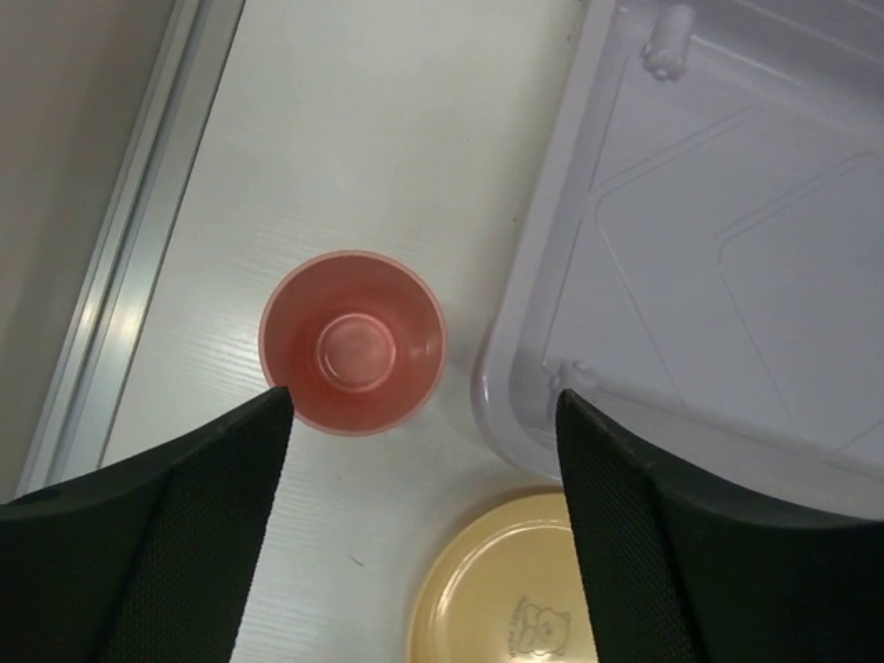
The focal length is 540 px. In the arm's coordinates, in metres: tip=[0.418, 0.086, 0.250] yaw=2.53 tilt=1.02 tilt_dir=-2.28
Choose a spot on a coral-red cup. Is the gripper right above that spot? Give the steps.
Coral-red cup: pixel (351, 337)
Spot straight below the gripper: (385, 401)
Offset right in the image ≈ -0.020 m
Offset up in the image ≈ 0.044 m
Image right, in the arm's axes = (cos(yaw), sin(yaw)) = (cos(2.53), sin(2.53)) = (-0.819, 0.574)
Image up, in the arm's axes = (-sin(yaw), cos(yaw)) = (-0.574, -0.819)
Move = offset right × image right + offset up × image up = -0.020 × (-0.819, 0.574) + 0.044 × (-0.574, -0.819) = (-0.009, -0.048) m
New position = tip + move = (0.418, 0.086) + (-0.009, -0.048) = (0.409, 0.038) m
Distance to move = √((-0.009)² + (-0.048)²) = 0.049 m
Lined up (within 0.02 m)? 0.049 ≥ 0.02, so no
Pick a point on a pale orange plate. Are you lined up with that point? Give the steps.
Pale orange plate: pixel (502, 600)
Spot straight below the gripper: (385, 401)
Offset right in the image ≈ 0.089 m
Offset up in the image ≈ -0.137 m
Image right, in the arm's axes = (cos(yaw), sin(yaw)) = (cos(2.53), sin(2.53)) = (-0.819, 0.574)
Image up, in the arm's axes = (-sin(yaw), cos(yaw)) = (-0.574, -0.819)
Move = offset right × image right + offset up × image up = 0.089 × (-0.819, 0.574) + (-0.137) × (-0.574, -0.819) = (0.006, 0.163) m
New position = tip + move = (0.418, 0.086) + (0.006, 0.163) = (0.424, 0.249) m
Distance to move = √(0.006² + 0.163²) = 0.163 m
Lined up (within 0.02 m)? 0.163 ≥ 0.02, so no
